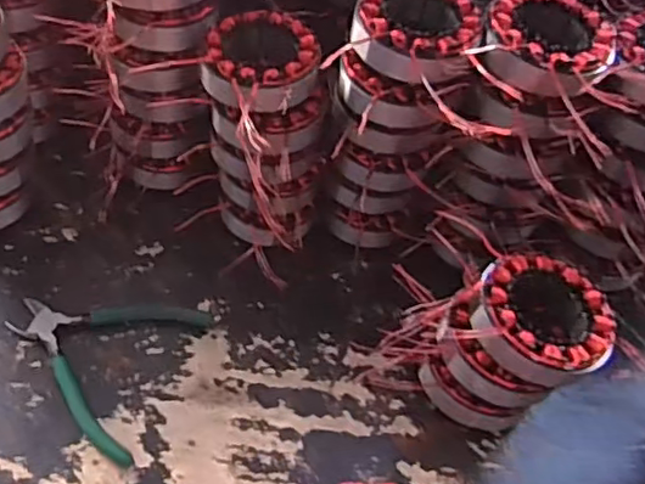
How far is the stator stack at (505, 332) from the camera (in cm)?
48.6
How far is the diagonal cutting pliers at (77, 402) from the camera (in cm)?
51.5
